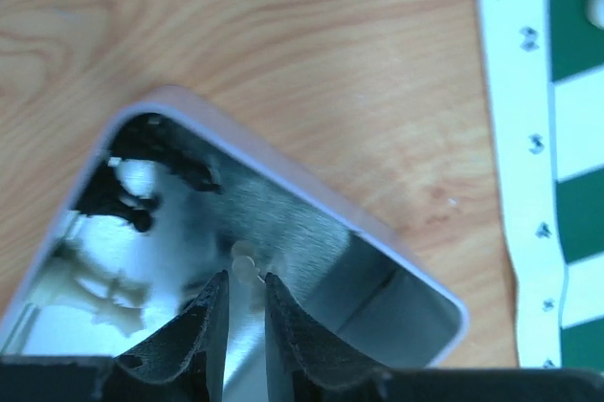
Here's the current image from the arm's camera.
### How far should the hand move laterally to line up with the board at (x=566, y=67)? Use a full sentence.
The lateral move that lines the hand up with the board at (x=566, y=67) is 4.3 in right.

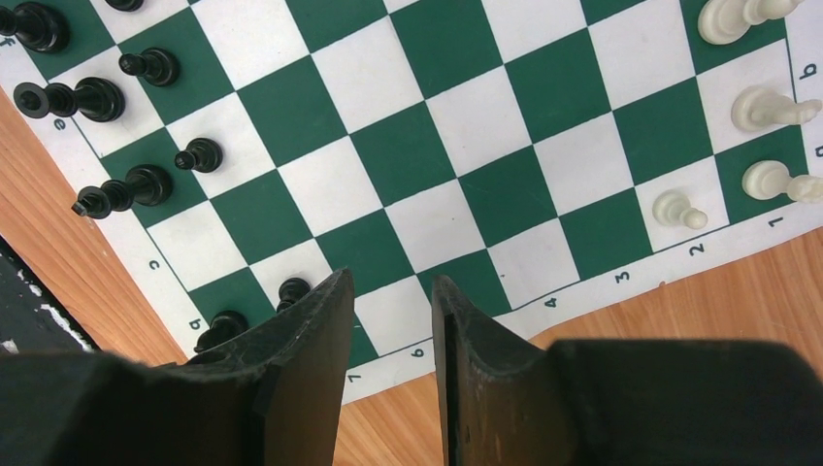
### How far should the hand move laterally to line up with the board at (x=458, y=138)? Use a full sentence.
The lateral move that lines the hand up with the board at (x=458, y=138) is 1.1 in right.

